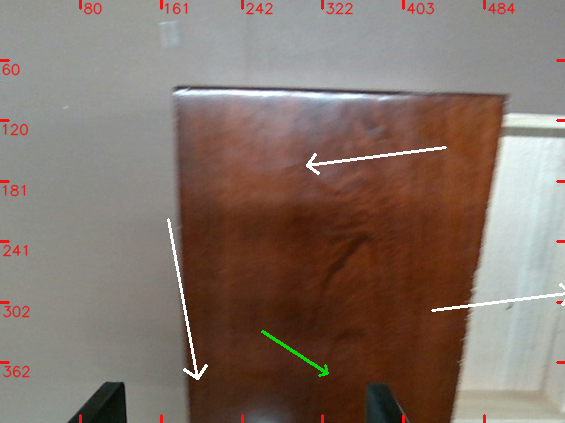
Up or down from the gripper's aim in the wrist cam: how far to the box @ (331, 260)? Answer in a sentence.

To line the gripper up with the box @ (331, 260) in its own frame, it must move 3.2 cm up.

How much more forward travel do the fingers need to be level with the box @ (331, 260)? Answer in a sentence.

Depth-wise, along the approach, the box @ (331, 260) lies in front of the fingers by 18.7 cm.

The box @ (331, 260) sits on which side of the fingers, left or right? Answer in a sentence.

Horizontally, the box @ (331, 260) is offset from the gripper to the right.

